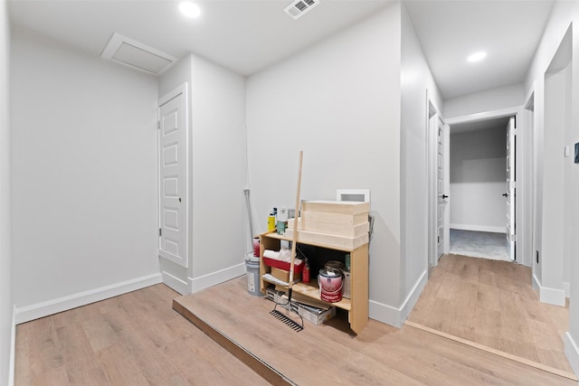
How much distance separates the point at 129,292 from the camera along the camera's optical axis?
8.71 ft

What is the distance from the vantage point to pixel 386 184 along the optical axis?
192 cm

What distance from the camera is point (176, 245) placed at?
2.69 m

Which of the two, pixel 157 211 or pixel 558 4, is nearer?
pixel 558 4

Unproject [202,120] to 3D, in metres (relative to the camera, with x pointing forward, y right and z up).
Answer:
(2.59, -0.91, 0.76)

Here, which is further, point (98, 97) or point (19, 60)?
point (98, 97)

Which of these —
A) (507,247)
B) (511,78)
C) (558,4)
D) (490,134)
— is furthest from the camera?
(490,134)

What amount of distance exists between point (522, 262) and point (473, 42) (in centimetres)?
284

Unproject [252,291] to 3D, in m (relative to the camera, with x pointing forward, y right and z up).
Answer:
(2.40, -0.36, -0.96)

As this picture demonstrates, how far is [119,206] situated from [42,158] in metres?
0.74

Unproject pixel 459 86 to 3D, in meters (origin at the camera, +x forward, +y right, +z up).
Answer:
(3.44, 2.35, 1.48)

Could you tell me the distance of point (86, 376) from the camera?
149 centimetres

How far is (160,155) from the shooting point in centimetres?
294

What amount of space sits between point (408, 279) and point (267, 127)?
208 centimetres

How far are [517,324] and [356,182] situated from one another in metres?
1.61

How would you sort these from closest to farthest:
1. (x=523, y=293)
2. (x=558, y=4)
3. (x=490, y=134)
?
(x=558, y=4) → (x=523, y=293) → (x=490, y=134)

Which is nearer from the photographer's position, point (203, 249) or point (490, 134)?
point (203, 249)

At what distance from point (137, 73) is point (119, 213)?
5.21 ft

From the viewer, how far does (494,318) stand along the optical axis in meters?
1.97

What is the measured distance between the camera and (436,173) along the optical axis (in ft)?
10.9

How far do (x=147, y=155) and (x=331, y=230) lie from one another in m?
2.33

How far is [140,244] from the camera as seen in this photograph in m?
2.81

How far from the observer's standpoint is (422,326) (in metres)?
1.86
